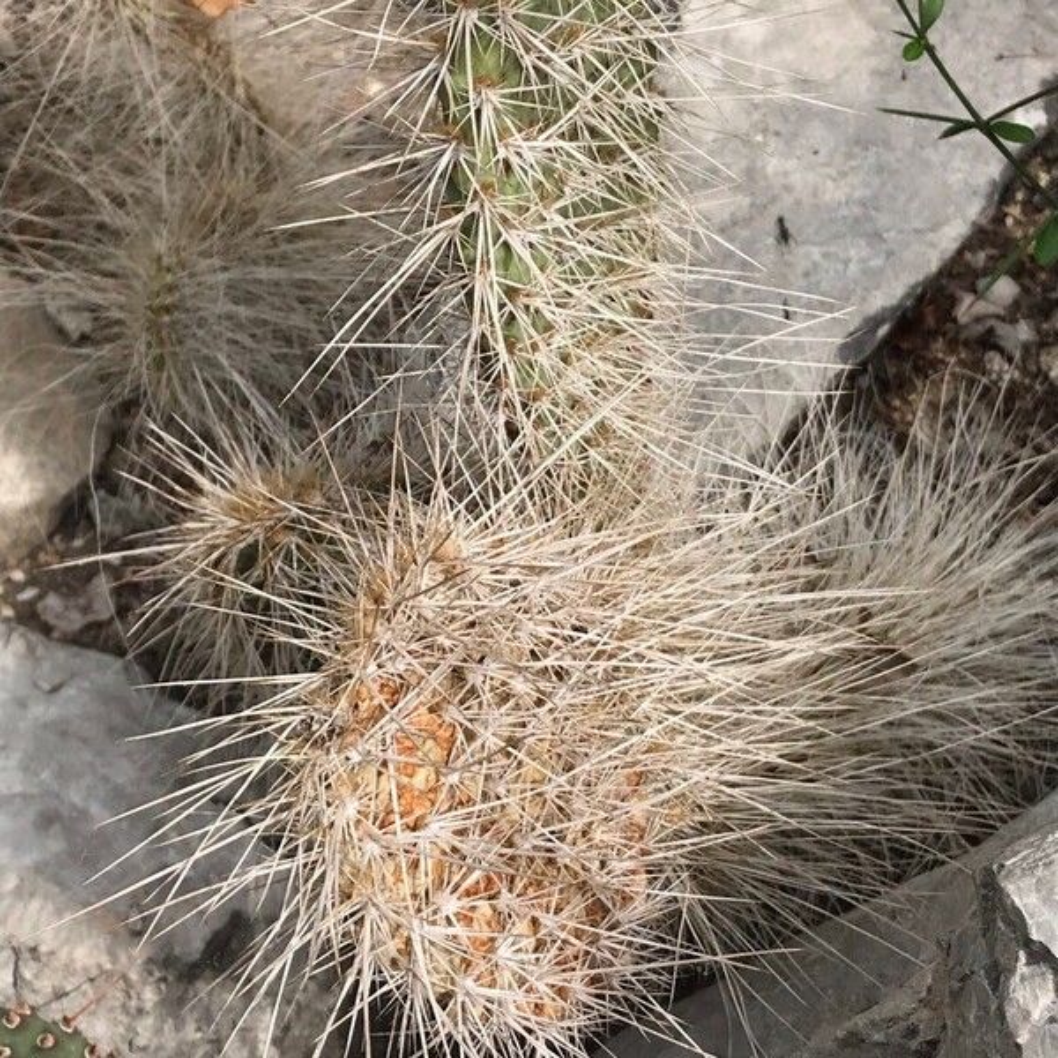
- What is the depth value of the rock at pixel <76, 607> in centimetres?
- Its depth is about 62.7 cm.
